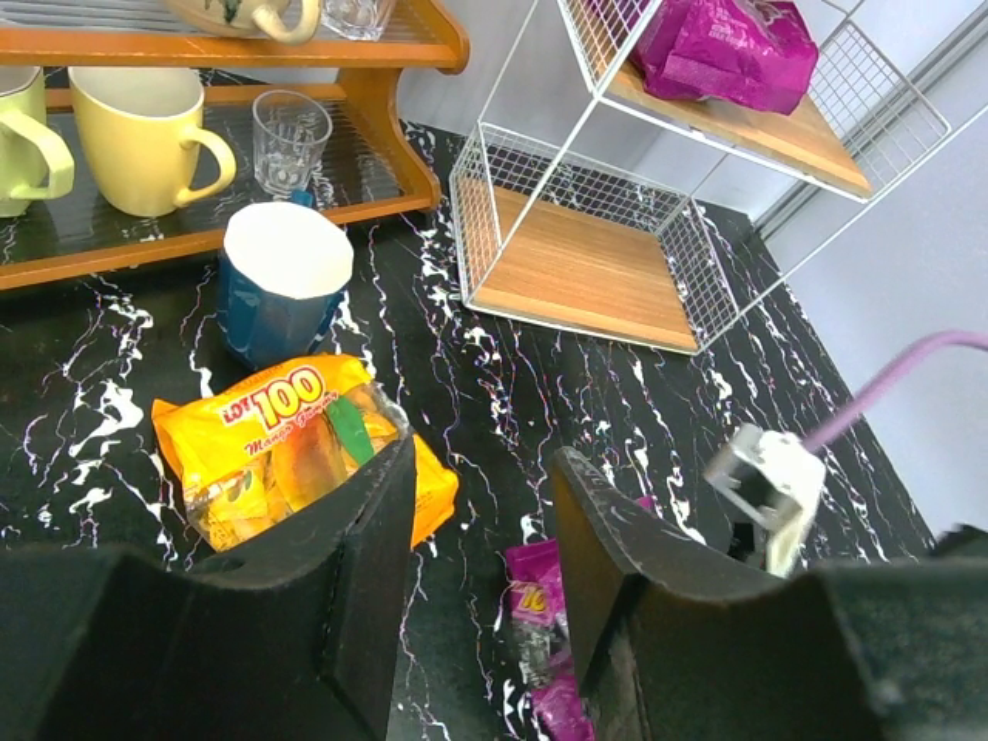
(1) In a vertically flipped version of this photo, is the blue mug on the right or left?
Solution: left
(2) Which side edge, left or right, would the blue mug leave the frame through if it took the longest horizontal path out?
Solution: right
